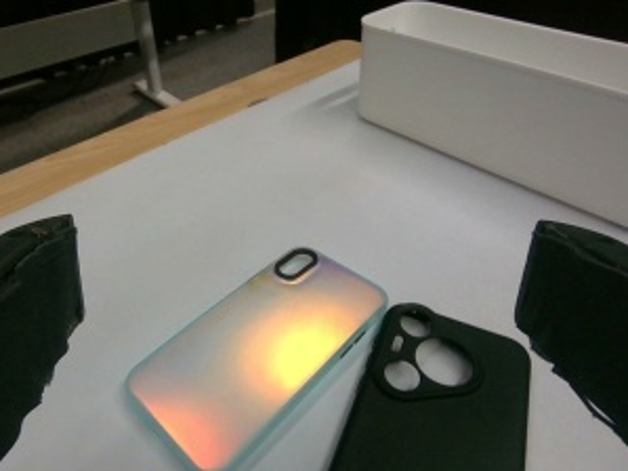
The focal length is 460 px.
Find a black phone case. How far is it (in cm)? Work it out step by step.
Position in the image: (440, 427)
Edges: (358, 386), (528, 386)
Span in pixels = 528 - 358 = 170 px
Physical span ~ 8.3 cm
Depth = focal length * physical span / span in pixels = 460 * 8.3 / 170 = 22.5 cm
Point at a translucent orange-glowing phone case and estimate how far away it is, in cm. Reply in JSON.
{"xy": [217, 385], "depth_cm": 22.8}
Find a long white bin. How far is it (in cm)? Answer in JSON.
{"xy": [563, 108], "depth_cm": 30.9}
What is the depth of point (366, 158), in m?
0.40
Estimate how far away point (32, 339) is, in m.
0.07
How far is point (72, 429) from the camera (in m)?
0.22
